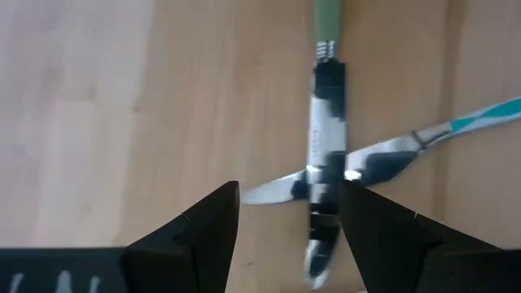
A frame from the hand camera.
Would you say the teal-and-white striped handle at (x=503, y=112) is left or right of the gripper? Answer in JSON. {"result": "right"}
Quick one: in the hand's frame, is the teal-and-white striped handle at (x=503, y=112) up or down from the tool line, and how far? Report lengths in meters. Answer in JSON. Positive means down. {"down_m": -0.031}
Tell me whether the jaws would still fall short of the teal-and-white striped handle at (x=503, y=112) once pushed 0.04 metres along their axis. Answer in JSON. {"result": false}
